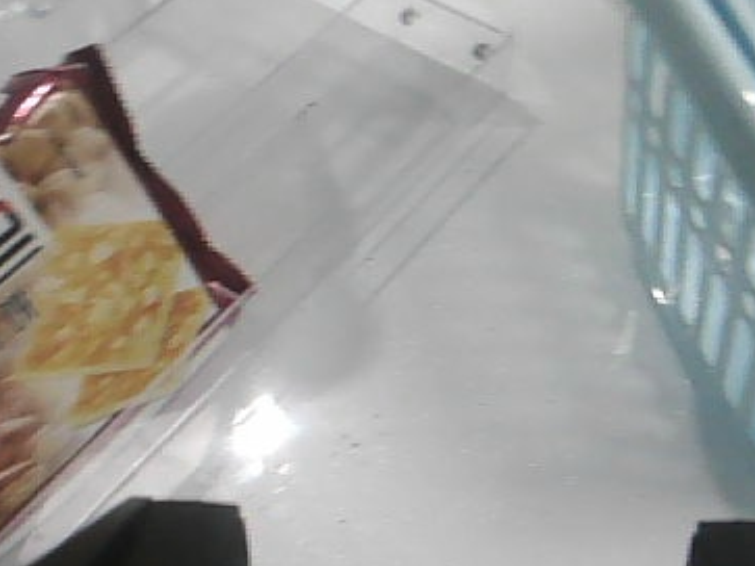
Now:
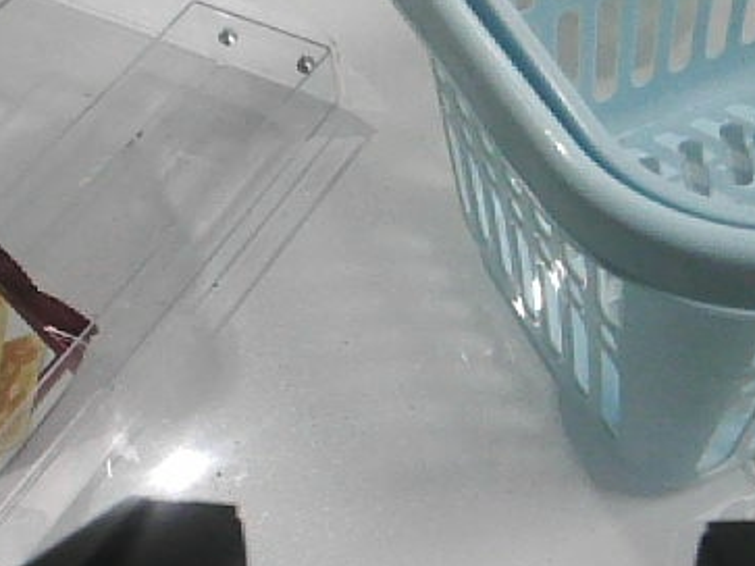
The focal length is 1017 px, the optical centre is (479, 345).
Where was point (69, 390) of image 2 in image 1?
[224, 345]
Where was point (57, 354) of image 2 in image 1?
[219, 310]
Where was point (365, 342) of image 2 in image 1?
[510, 331]
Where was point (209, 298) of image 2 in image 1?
[362, 271]
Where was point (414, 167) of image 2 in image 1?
[575, 164]
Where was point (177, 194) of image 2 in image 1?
[341, 167]
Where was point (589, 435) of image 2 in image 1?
[730, 452]
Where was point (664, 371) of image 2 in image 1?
out of view
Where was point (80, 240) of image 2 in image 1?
[245, 202]
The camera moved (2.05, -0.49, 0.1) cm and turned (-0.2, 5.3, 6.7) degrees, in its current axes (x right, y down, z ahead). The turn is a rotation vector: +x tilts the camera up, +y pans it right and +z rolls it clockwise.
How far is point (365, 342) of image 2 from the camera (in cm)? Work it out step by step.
Same point in image 1: (510, 331)
Lens distortion: small
With the camera's turn undone = (510, 331) rotated by (0.2, -5.3, -6.7) degrees = (414, 329)
Disparity in x = 414 − 365 = 49 px
Pixels from centre = 414 − 479 = -65 px
Depth = (focal length × move right − pixels from centre × move ahead) / disparity = (1017 × 2.05 − (-65) × 0.1) / 49 = (2084.85 − (-6.5)) / 49 = 2091.35 / 49 = 42.7 cm
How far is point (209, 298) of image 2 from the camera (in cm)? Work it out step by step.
Same point in image 1: (362, 271)
Lens distortion: small
With the camera's turn undone = (362, 271) rotated by (0.2, -5.3, -6.7) degrees = (257, 286)
Disparity in x = 257 − 209 = 48 px
Pixels from centre = 257 − 479 = -222 px
Depth = (focal length × move right − pixels from centre × move ahead) / disparity = (1017 × 2.05 − (-222) × 0.1) / 48 = (2084.85 − (-22.2)) / 48 = 2107.05 / 48 = 43.9 cm
